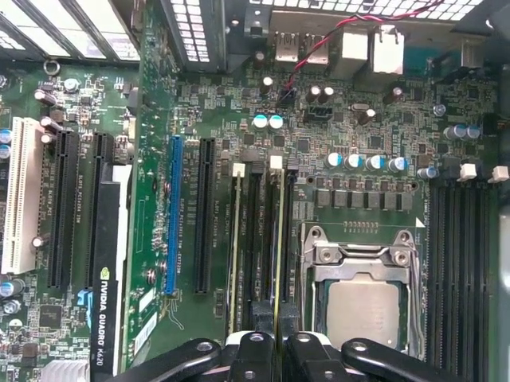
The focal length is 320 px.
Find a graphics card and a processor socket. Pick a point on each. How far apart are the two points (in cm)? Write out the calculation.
Graphics card: at (108, 302), depth ≈ 11.7 cm
Processor socket: at (362, 311), depth ≈ 18.6 cm
Difference in the image plane ≈ 12.2 cm
Depth difference = 18.6 − 11.7 = 6.9 cm
Distance = √(difference in the image plane² + depth difference²) = √(12.2² + 6.9²) = 14.0 cm
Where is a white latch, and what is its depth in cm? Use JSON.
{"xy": [276, 161], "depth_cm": 17.5}
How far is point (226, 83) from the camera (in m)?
0.195
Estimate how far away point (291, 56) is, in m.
0.182
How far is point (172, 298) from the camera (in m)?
0.187
